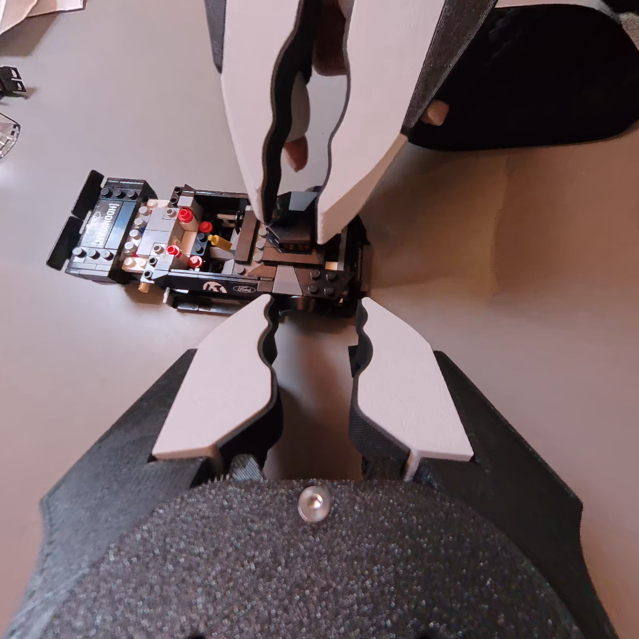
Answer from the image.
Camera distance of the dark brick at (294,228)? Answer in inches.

5.4

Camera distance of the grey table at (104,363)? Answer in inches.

6.1

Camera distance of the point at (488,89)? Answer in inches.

7.1

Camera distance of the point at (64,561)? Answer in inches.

1.8

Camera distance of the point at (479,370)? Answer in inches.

5.7

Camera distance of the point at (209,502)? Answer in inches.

1.9

